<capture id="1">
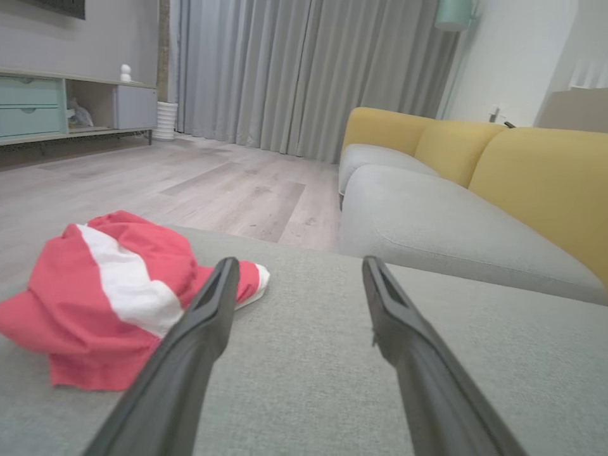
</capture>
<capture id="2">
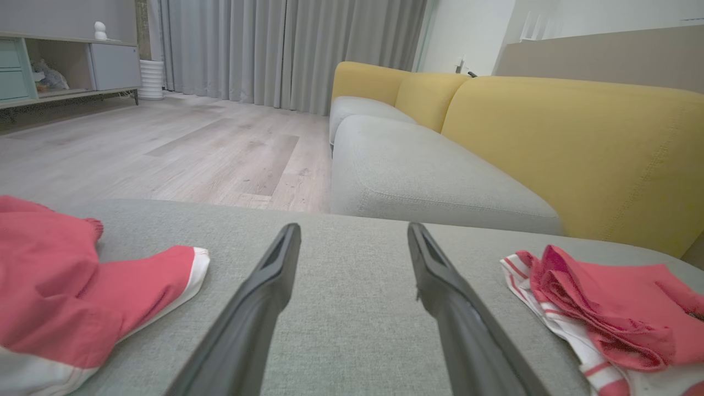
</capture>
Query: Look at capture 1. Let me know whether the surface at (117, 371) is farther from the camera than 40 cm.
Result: no
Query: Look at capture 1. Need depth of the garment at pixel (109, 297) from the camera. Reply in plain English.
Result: Depth: 21.0 cm.
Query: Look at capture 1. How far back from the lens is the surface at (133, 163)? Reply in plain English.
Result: 209.8 cm.
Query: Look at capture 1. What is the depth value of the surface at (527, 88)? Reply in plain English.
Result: Somewhere near 180.8 cm.
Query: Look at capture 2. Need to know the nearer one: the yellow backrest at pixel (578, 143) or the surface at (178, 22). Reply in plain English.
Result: I'd say the yellow backrest at pixel (578, 143).
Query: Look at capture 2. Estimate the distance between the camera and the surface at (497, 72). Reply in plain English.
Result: Close to 163.4 cm.
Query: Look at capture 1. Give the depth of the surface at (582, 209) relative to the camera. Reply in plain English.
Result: It's 85.0 cm away.
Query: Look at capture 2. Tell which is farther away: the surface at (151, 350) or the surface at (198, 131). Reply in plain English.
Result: Farther: the surface at (198, 131)
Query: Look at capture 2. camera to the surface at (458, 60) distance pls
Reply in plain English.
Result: It's about 211.0 cm away.
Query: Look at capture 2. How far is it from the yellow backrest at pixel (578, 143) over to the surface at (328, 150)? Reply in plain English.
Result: I'd say 156.0 cm.
